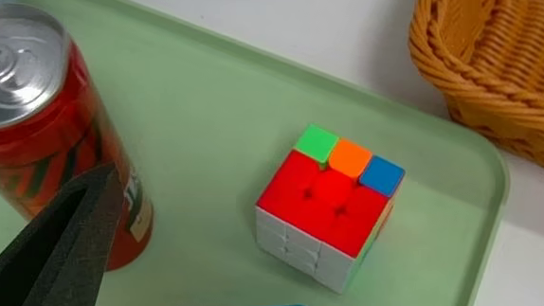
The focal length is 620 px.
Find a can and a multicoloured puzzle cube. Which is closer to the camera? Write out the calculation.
Can: pixel (4, 87), depth ≈ 21.0 cm
Multicoloured puzzle cube: pixel (323, 206), depth ≈ 29.8 cm
Comparison: 21.0 < 29.8
Closer: can
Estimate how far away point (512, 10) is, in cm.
41.5
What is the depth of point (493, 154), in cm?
36.7
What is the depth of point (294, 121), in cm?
38.3
